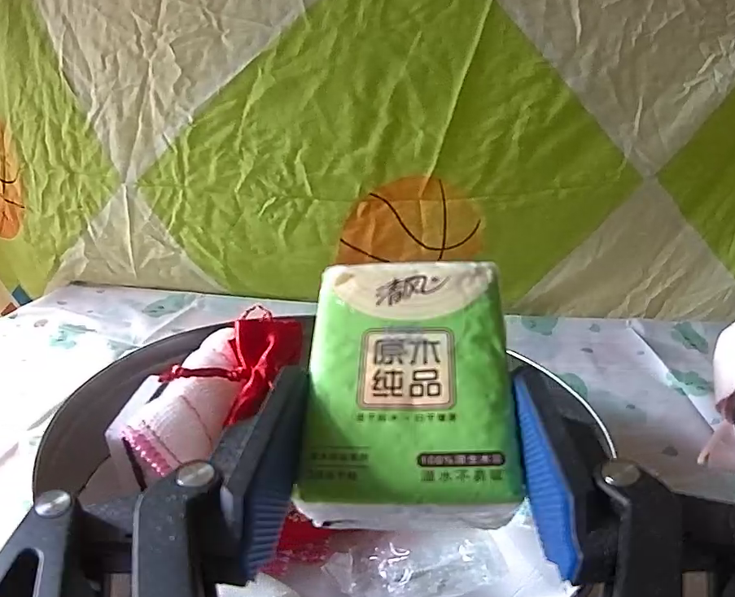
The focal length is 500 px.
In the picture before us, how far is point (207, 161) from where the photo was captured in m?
0.483

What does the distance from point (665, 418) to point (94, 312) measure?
22.40 inches

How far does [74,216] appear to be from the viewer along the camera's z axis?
1.713 feet

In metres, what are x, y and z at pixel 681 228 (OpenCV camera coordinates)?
(0.356, -0.073, 0.480)

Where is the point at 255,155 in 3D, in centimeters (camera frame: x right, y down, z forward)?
(-11.4, -14.1, 47.6)

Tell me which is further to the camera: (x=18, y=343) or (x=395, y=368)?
(x=18, y=343)

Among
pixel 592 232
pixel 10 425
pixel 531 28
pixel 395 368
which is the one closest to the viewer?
pixel 395 368

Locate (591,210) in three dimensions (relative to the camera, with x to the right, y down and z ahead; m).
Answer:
(0.231, -0.089, 0.471)

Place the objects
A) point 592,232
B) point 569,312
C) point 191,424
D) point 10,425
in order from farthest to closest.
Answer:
1. point 569,312
2. point 592,232
3. point 10,425
4. point 191,424

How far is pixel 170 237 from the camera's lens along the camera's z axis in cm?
52.3

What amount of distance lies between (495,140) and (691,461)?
13.10 inches

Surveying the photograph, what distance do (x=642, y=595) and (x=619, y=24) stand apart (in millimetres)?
509

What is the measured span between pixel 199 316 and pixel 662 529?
0.501 m

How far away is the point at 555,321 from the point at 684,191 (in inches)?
8.23

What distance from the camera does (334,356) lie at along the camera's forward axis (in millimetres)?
119

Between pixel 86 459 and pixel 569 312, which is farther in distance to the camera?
pixel 569 312

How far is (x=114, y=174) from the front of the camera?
0.498 meters

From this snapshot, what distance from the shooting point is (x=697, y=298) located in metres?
0.504

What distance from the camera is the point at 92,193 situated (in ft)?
1.669

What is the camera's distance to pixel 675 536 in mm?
59

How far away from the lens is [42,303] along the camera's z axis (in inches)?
20.01

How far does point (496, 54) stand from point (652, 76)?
0.168 meters

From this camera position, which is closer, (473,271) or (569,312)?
(473,271)
